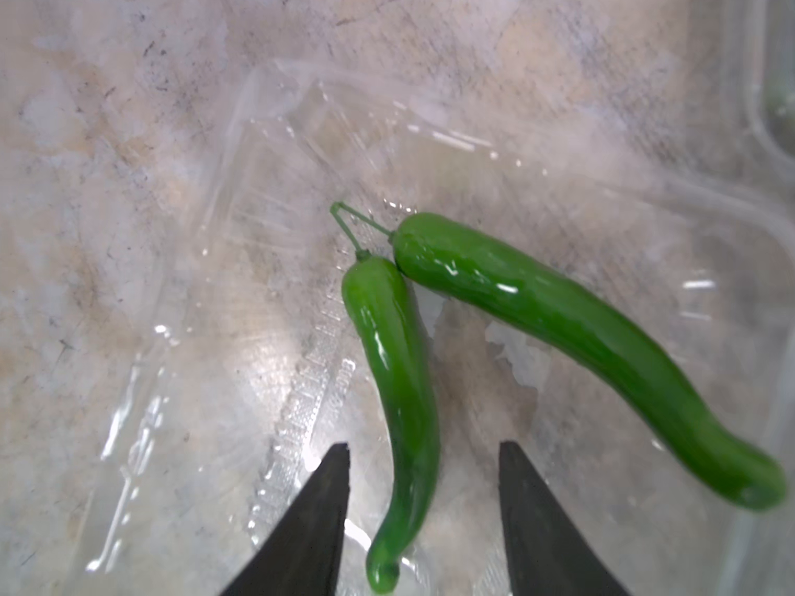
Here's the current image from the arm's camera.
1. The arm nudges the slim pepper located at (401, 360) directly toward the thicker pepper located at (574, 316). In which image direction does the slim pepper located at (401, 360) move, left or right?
Right.
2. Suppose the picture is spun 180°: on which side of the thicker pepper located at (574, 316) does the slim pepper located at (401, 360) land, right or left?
Right.
